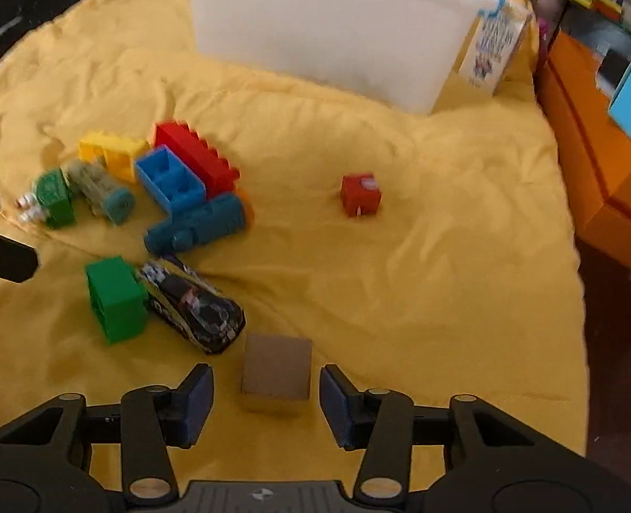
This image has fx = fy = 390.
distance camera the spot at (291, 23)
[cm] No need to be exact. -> approximately 29 cm
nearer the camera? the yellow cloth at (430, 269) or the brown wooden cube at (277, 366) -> the brown wooden cube
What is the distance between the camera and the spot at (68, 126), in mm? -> approximately 265 mm
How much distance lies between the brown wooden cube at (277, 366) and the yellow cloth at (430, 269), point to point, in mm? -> approximately 119 mm
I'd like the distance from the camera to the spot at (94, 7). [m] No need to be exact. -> approximately 0.38 m
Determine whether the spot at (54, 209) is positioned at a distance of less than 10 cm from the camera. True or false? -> false
